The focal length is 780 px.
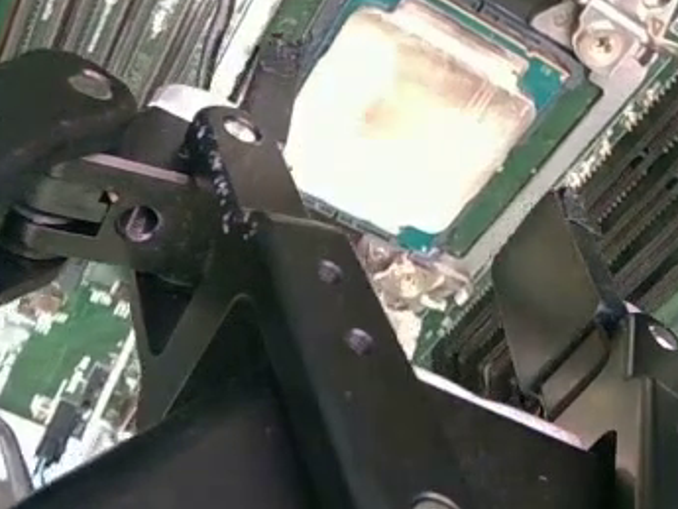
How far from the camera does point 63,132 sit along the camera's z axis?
0.302ft

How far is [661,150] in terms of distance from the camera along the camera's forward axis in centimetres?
16.3

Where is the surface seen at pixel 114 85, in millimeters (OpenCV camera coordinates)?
(-30, -23, 105)

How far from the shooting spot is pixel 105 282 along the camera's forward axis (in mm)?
197

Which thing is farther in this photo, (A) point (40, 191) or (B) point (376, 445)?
(A) point (40, 191)

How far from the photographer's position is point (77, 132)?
0.308ft

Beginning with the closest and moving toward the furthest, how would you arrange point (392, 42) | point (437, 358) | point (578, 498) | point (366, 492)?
1. point (366, 492)
2. point (578, 498)
3. point (392, 42)
4. point (437, 358)

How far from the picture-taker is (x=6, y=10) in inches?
5.68

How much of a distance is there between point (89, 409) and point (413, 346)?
3.79 inches

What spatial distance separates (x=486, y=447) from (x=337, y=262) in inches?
1.01

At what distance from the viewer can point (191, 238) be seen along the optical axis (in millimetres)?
105

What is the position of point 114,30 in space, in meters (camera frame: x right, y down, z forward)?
(-0.044, -0.044, 0.152)

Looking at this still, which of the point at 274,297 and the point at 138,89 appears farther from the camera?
the point at 138,89

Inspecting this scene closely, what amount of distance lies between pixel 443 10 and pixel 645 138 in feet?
0.17

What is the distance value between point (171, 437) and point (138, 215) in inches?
1.68

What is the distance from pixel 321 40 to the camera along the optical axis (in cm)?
14.8

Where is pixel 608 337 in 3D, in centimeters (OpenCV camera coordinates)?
(4.1, 1.2, 11.8)

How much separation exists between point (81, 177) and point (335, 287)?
1.35 inches

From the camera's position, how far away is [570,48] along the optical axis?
5.89 inches

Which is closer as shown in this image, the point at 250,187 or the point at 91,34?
the point at 250,187

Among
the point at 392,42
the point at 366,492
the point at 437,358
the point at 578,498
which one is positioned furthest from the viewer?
the point at 437,358

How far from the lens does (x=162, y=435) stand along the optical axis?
69 millimetres

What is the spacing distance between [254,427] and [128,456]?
12 millimetres
